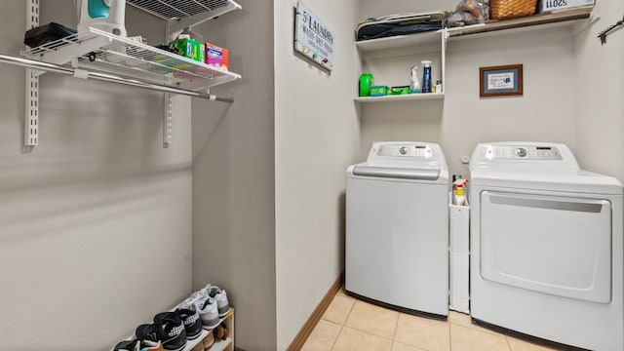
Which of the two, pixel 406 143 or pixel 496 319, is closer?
pixel 496 319

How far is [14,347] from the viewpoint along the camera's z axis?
88 centimetres

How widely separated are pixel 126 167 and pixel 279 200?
0.68 meters

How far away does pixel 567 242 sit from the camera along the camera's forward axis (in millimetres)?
1453

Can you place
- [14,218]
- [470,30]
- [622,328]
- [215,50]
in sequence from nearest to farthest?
[14,218], [215,50], [622,328], [470,30]

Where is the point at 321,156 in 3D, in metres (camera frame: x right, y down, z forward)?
(0.06, -0.12, 1.78)

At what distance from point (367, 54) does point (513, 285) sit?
6.87 feet

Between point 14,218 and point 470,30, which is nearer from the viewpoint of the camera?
point 14,218

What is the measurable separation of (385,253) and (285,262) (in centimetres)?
80

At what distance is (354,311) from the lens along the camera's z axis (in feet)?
6.11

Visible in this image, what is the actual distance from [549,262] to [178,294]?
198cm

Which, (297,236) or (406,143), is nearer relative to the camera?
(297,236)

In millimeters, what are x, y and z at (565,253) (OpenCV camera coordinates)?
(1329, 407, 1463)

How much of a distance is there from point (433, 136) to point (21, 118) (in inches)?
97.5

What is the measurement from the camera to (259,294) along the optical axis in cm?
134

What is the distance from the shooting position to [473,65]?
7.32ft

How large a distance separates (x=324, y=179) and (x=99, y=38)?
133 centimetres

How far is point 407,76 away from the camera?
243 centimetres

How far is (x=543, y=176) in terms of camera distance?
154 cm

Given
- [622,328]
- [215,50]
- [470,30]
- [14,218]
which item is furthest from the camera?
[470,30]

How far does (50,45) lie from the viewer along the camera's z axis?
0.81 metres

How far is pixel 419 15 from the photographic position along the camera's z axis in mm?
2113

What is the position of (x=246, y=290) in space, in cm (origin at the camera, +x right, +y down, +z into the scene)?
(-33, 57, 138)
